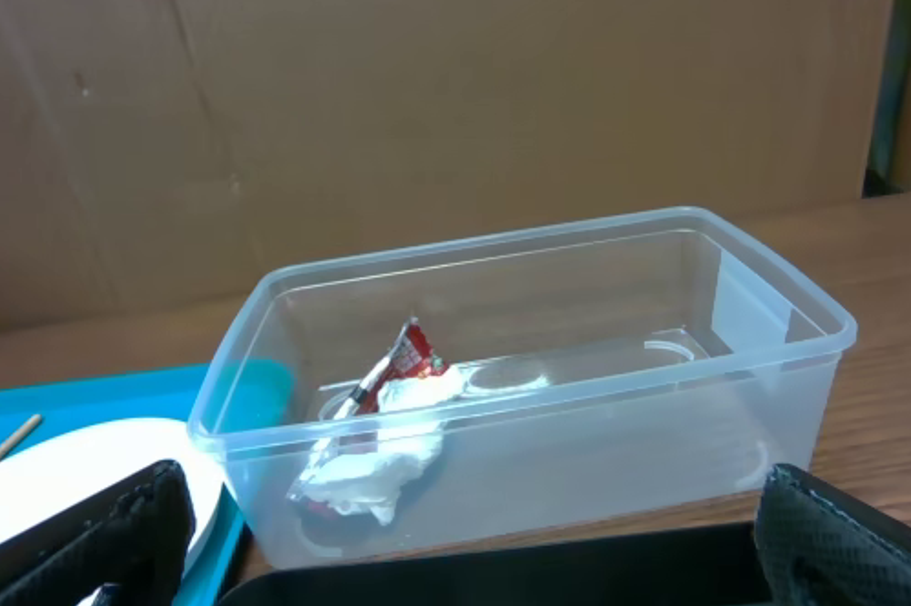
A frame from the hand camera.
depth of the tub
Somewhere near 17.3 in.
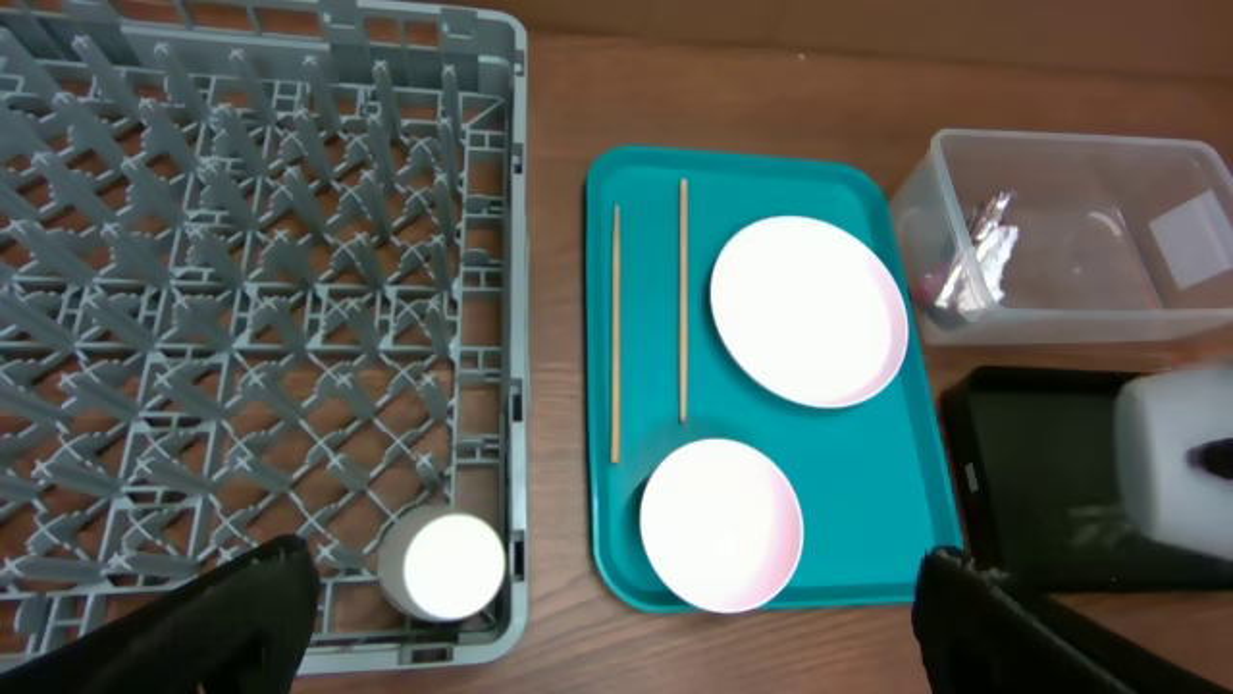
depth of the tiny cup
Somewhere near 13.7 in.
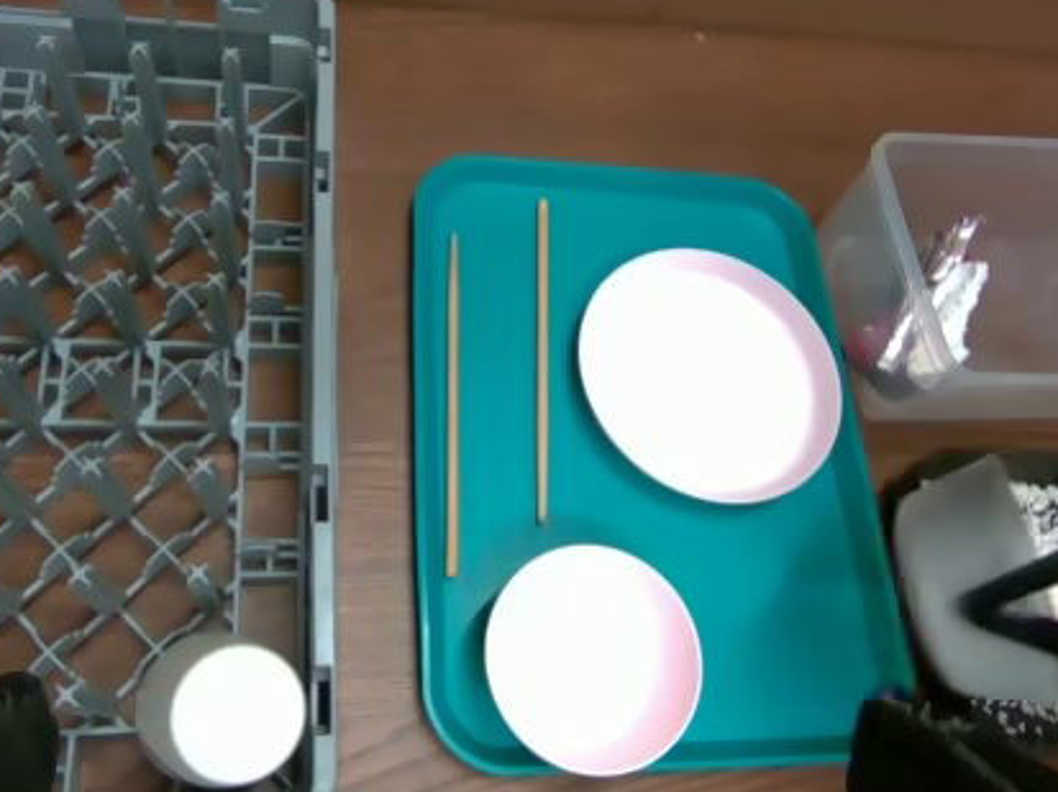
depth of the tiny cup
Somewhere near 13.6 in.
